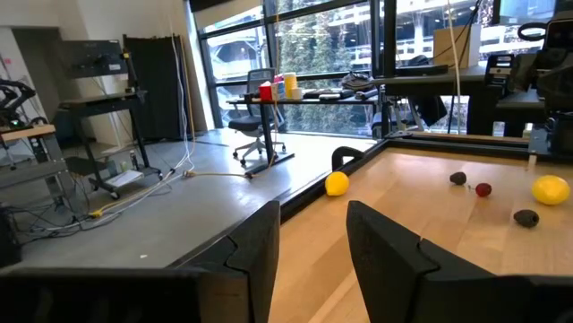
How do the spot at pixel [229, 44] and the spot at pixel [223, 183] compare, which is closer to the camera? the spot at pixel [223, 183]
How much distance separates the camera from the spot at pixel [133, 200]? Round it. roughly 8 feet
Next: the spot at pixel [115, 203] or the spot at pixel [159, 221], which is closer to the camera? the spot at pixel [159, 221]
